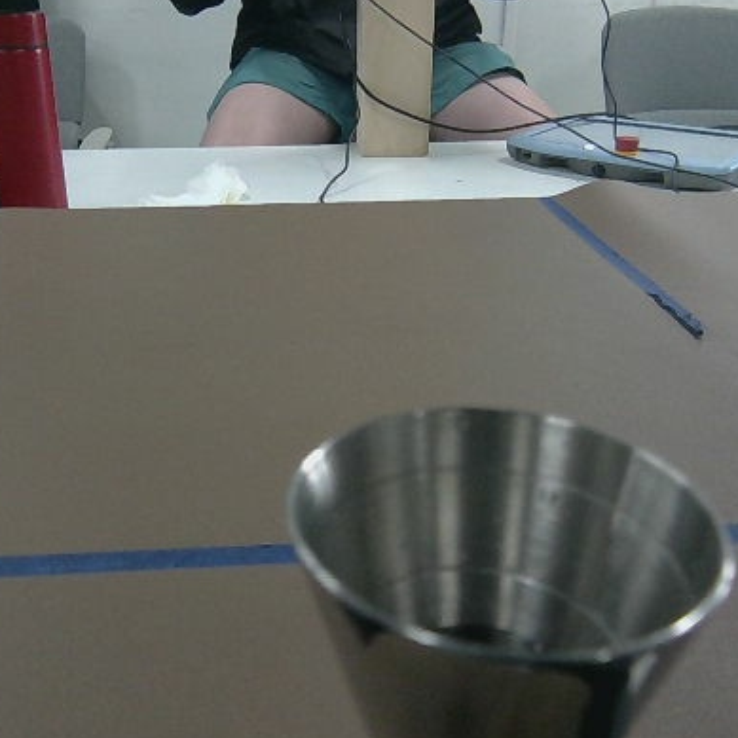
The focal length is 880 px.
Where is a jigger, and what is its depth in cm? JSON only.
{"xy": [515, 566], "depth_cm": 11.9}
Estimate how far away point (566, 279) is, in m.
0.498
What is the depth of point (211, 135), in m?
1.424
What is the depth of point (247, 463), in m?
0.327
